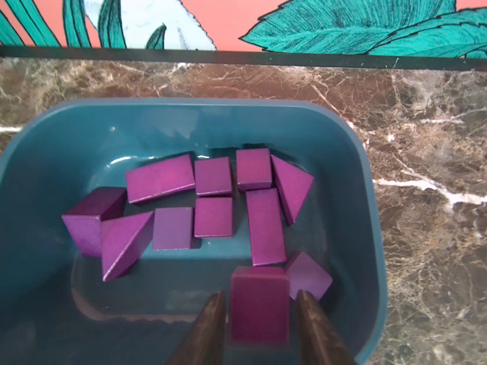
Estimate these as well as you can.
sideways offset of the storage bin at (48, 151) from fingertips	Left by 0.157m.
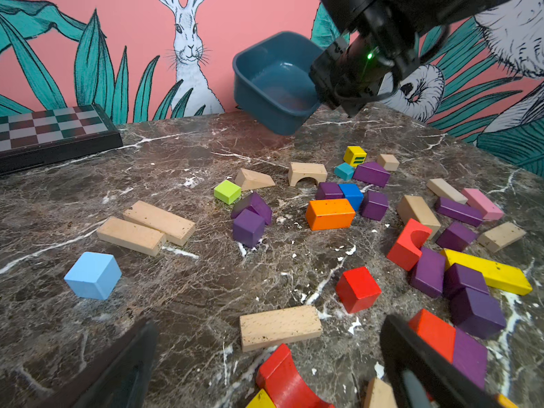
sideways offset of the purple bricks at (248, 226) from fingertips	Left by 0.023m.
